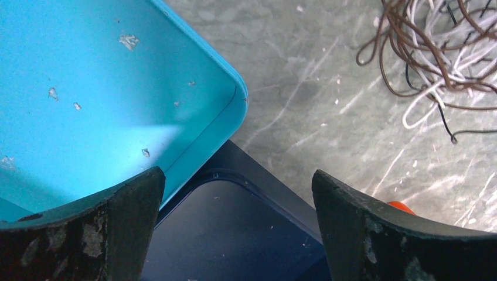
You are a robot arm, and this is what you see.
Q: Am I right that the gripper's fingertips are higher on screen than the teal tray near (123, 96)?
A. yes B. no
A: B. no
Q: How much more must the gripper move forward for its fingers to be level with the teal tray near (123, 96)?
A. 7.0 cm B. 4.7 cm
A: B. 4.7 cm
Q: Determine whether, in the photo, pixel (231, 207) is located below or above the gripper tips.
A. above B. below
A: B. below
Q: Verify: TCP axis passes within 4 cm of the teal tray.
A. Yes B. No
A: B. No
